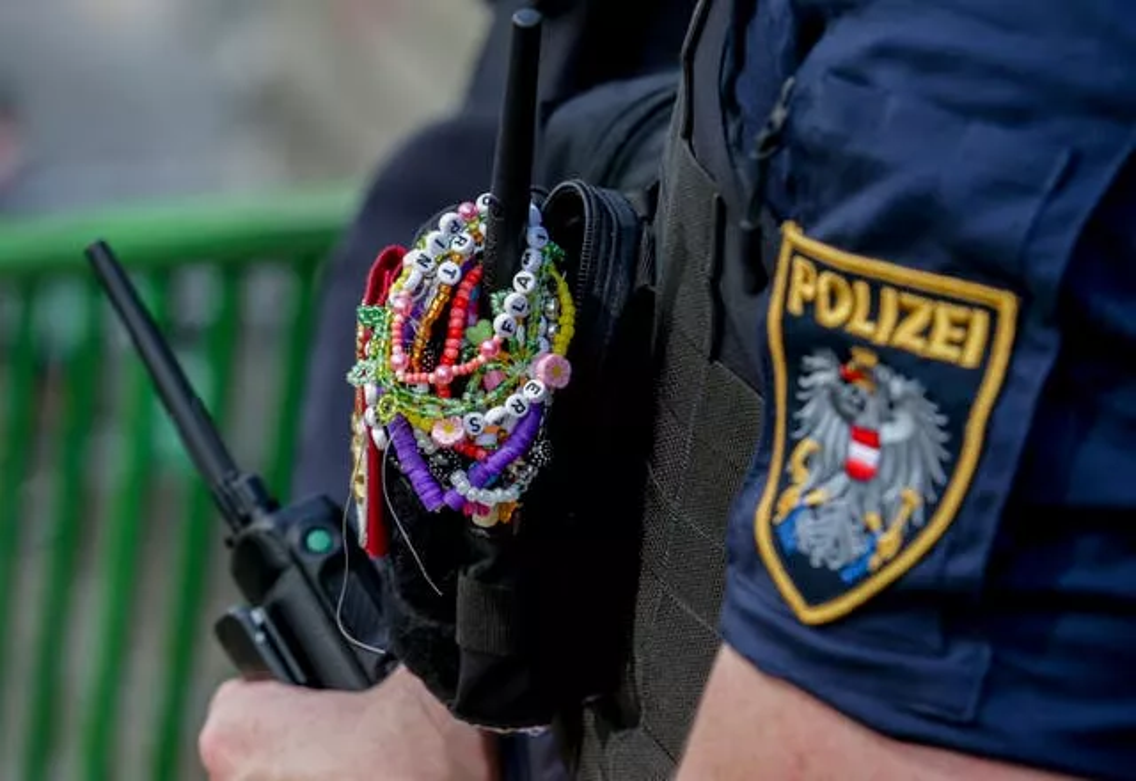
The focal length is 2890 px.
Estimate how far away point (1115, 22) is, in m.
0.71
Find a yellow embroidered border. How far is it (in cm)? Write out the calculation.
Position in the image: (968, 442)
Edges: (833, 620), (907, 268)
Apparent size = sqrt((907 - 833)^2 + (620 - 268)^2) = 360 px
Physical size ≈ 9.1 cm
Distance = focal length * physical size / apparent size = 2890 * 9.1 / 360 = 73.1 cm
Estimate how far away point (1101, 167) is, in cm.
71.2
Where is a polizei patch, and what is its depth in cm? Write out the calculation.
Position in the image: (870, 419)
Edges: (828, 618), (902, 267)
Apparent size = sqrt((902 - 828)^2 + (618 - 267)^2) = 359 px
Physical size ≈ 9.3 cm
Distance = focal length * physical size / apparent size = 2890 * 9.3 / 359 = 74.9 cm
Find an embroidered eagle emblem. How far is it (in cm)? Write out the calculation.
Position in the image: (858, 464)
Edges: (842, 579), (874, 354)
Apparent size = sqrt((874 - 842)^2 + (579 - 354)^2) = 227 px
Physical size ≈ 5.9 cm
Distance = focal length * physical size / apparent size = 2890 * 5.9 / 227 = 75.1 cm
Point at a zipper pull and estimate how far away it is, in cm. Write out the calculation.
Position in the image: (765, 153)
Edges: (744, 229), (787, 78)
Apparent size = sqrt((787 - 744)^2 + (229 - 78)^2) = 157 px
Physical size ≈ 4.2 cm
Distance = focal length * physical size / apparent size = 2890 * 4.2 / 157 = 77.3 cm
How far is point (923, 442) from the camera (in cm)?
74.0
